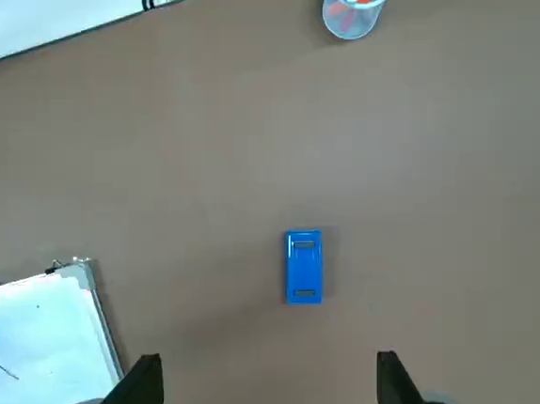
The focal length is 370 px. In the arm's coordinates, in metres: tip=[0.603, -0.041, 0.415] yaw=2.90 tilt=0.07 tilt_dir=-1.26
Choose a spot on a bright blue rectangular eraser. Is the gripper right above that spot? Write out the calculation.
Bright blue rectangular eraser: at (303, 243)
Going straight down, the gripper lands at: (297, 250)
Gap right in the picture ≈ 0.009 m
Gap up in the picture ≈ 0.009 m
Picture right, in the arm's axes = (cos(yaw), sin(yaw)) = (cos(2.90), sin(2.90)) = (-0.971, 0.239)
Picture up, in the arm's axes = (-sin(yaw), cos(yaw)) = (-0.239, -0.971)
Move = gap right × picture right + gap up × picture up = 0.009 × (-0.971, 0.239) + 0.009 × (-0.239, -0.971) = (-0.011, -0.007) m
Goal = tip + move = (0.603, -0.041) + (-0.011, -0.007) = (0.592, -0.048) m
Length of the move = √((-0.011)² + (-0.007)²) = 0.013 m
Lined up (within 0.02 m)? 0.013 < 0.02, so yes
